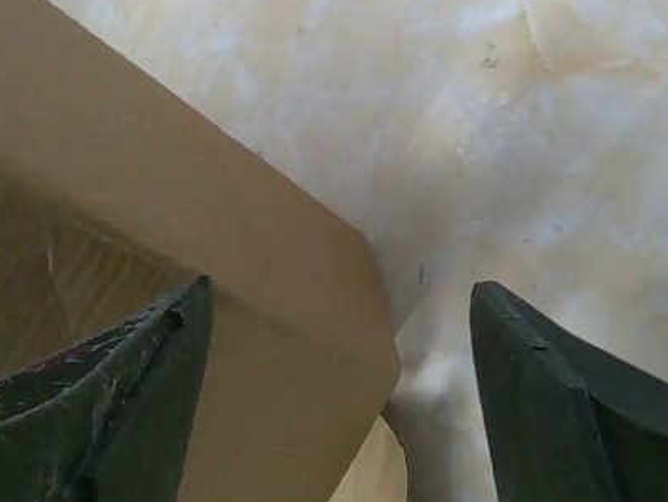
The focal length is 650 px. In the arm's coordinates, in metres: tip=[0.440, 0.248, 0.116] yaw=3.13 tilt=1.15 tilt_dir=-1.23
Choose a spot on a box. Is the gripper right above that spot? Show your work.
Box: pixel (20, 187)
Where the gripper would land: (506, 303)
Error right in the picture: about -0.030 m
Error up in the picture: about 0.020 m
Picture right, in the arm's axes = (cos(yaw), sin(yaw)) = (cos(3.13), sin(3.13)) = (-1.000, 0.012)
Picture up, in the arm's axes = (-sin(yaw), cos(yaw)) = (-0.012, -1.000)
Move = error right * picture right + error up * picture up = -0.030 * (-1.000, 0.012) + 0.020 * (-0.012, -1.000) = (0.030, -0.020) m
New position = tip + move = (0.440, 0.248) + (0.030, -0.020) = (0.470, 0.228) m
Distance to move = sqrt(0.030^2 + (-0.020)^2) = 0.036 m
Lined up (within 0.02 m)? 0.036 >= 0.02, so no
